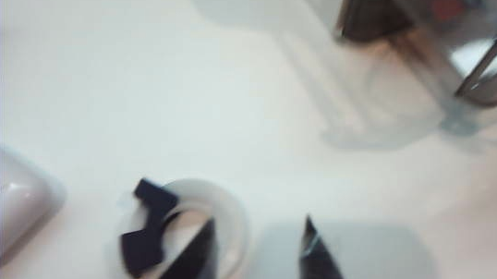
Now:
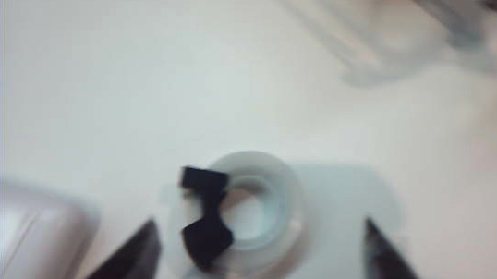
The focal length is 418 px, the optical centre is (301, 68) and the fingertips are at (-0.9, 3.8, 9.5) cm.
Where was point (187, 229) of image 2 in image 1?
[125, 235]
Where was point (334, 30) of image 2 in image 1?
[326, 88]
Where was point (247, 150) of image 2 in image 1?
[204, 179]
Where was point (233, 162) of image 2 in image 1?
[187, 187]
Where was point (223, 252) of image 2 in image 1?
[149, 267]
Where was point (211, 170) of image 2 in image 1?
[163, 188]
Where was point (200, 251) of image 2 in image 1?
[131, 259]
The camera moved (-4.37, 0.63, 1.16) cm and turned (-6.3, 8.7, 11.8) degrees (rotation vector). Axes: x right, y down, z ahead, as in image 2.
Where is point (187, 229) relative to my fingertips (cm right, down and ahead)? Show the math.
Same point in image 1: (125, 235)
Lens distortion: small
Without the rotation = (125, 235) rotated by (6.3, -8.7, -11.8) degrees = (90, 233)
Parallax in x = 90 - 187 = -97 px
Pixels from centre = 90 - 301 = -211 px
Depth = (focal length * move right - pixels from centre * move ahead) / parallax = (418 * (-4.37) - (-211) * 1.16) / (-97) = (-1826.66 - (-244.76)) / (-97) = -1581.9 / (-97) = 16.3 cm
Right of the camera = (x - centre x) * depth / focal length = (187 - 301) * 16.3 / 418 = -4.4 cm
Down from the camera = (y - centre y) * depth / focal length = (229 - 68) * 16.3 / 418 = 6.3 cm
Offset = (right, down, depth) - fingertips = (-4.4, 6.3, 16.3) - (-0.9, 3.8, 9.5) = (-3.5, 2.5, 6.8) cm
Between the fingers? no
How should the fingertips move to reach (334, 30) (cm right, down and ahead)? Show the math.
Same point in image 1: (326, 88)
Lens distortion: small
Without the rotation = (326, 88) rotated by (6.3, -8.7, -11.8) degrees = (262, 43)
Parallax in x = 262 - 334 = -72 px
Pixels from centre = 262 - 301 = -39 px
Depth = (focal length * move right - pixels from centre * move ahead) / parallax = (418 * (-4.37) - (-39) * 1.16) / (-72) = (-1826.66 - (-45.24)) / (-72) = -1781.42 / (-72) = 24.7 cm
Right of the camera = (x - centre x) * depth / focal length = (334 - 301) * 24.7 / 418 = 1.9 cm
Down from the camera = (y - centre y) * depth / focal length = (30 - 68) * 24.7 / 418 = -2.2 cm
Offset = (right, down, depth) - fingertips = (1.9, -2.2, 24.7) - (-0.9, 3.8, 9.5) = (2.8, -6.0, 15.2) cm
Between the fingers? no
